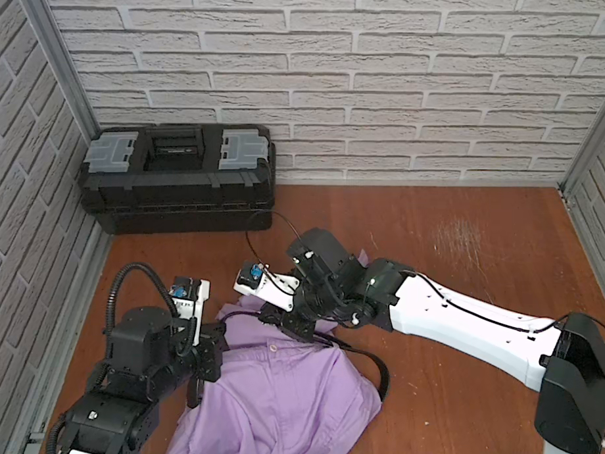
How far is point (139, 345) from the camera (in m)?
0.535
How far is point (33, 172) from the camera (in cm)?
91.6
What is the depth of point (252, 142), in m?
1.074
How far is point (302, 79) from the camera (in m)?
1.048
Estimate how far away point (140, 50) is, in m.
0.995
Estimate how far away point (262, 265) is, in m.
0.664
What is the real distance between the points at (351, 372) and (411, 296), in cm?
30.4
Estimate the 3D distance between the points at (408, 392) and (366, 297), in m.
0.404
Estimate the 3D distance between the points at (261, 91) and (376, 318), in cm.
66.9
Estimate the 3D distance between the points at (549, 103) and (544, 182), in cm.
25.0
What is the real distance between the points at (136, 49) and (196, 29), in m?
0.140
